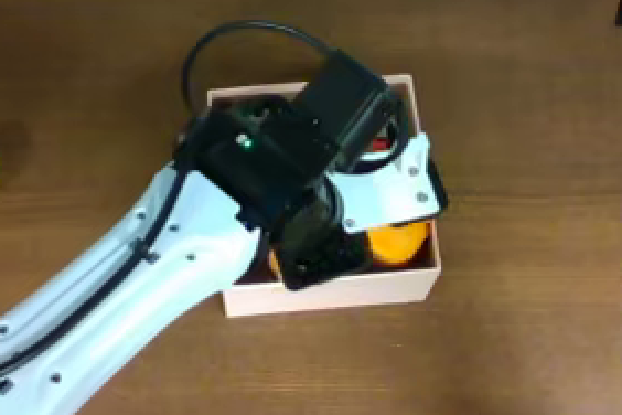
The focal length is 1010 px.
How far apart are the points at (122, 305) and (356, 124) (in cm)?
20.8
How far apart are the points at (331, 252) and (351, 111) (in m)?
0.147
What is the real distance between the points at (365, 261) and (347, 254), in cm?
1.3
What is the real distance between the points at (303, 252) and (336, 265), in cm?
2.6
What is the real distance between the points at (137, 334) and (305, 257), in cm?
24.7
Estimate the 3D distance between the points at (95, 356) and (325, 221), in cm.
24.3
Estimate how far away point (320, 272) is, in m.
0.714
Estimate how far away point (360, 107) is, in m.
0.602
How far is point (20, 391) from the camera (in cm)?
44.3
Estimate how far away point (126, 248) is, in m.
0.499
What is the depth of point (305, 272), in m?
0.717
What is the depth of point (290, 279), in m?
0.719
